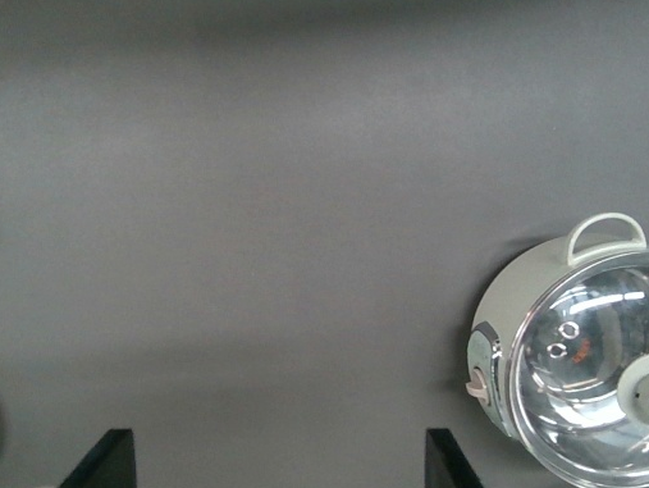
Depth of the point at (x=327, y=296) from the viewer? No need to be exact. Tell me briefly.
Roughly 60 centimeters.
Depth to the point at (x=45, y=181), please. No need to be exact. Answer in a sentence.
It's roughly 58 centimeters from the lens.
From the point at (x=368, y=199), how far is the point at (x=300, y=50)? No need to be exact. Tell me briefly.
About 18 centimeters.
